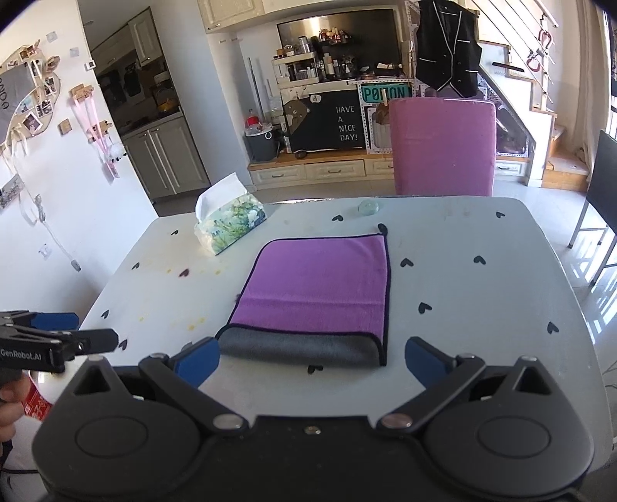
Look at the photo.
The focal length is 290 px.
**Question:** If both sat the same distance from one lamp, which of the chalkboard at (332, 122) or the floral tissue pack at (228, 213) would cast the larger shadow?
**Answer:** the chalkboard

**Question:** If the image were displayed upside down on a monitor, which of the dark jacket at (448, 51) or the floral tissue pack at (228, 213) would a viewer see further up the screen?
**Answer:** the floral tissue pack

**Question:** If the image were rotated by two quarter turns, would the pink cushion at (444, 141) sit on the right or left?
**Answer:** left

**Question:** Which way, left or right, is the wrong direction to pan the camera to centre the pink cushion at (444, 141)?
**Answer:** left

